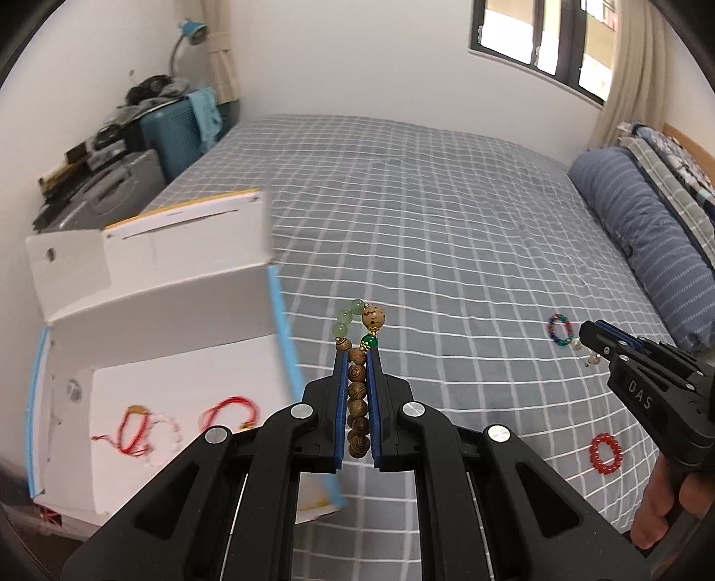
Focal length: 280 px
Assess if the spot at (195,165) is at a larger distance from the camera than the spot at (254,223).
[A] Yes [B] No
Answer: [A] Yes
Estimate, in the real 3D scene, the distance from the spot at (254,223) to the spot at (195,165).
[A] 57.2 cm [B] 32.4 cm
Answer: [A] 57.2 cm
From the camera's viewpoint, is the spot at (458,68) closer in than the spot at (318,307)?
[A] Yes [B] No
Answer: [B] No
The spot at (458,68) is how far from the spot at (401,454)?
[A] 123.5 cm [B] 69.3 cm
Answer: [A] 123.5 cm
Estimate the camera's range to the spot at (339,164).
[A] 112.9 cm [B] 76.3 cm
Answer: [B] 76.3 cm
